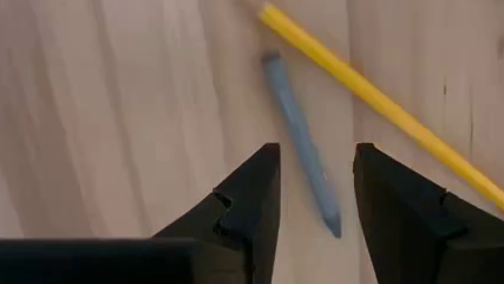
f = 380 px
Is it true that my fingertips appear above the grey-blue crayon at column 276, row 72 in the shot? no
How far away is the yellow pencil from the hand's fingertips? 6.4 centimetres
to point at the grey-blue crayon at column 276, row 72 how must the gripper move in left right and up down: left 1.4 centimetres / up 0.9 centimetres
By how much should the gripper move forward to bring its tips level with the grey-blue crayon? 5.3 centimetres
